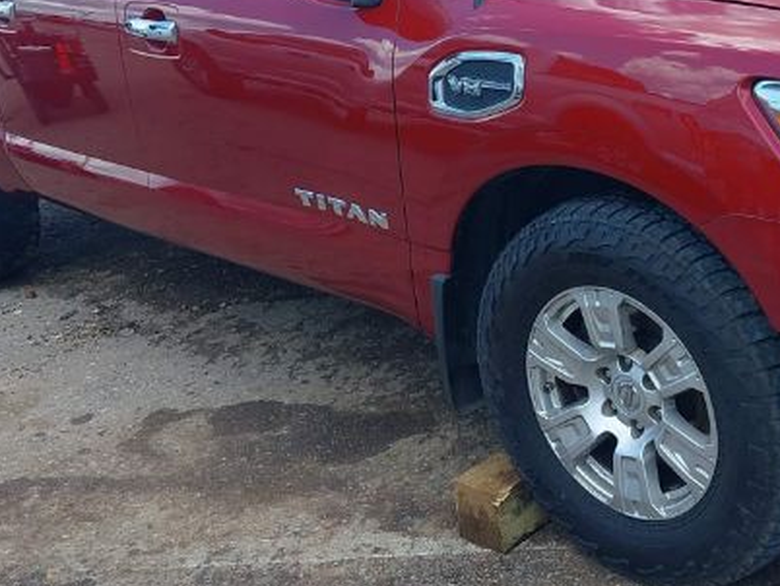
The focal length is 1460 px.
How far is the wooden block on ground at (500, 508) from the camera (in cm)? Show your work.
Endpoints: (467, 469), (517, 546)
Real size ≈ 22.1 cm
Size in pixels = √((517 − 467)² + (546 − 469)²) = 92 px
Distance = focal length × real size / size in pixels = 1460 × 22.1 / 92 = 350.7 cm
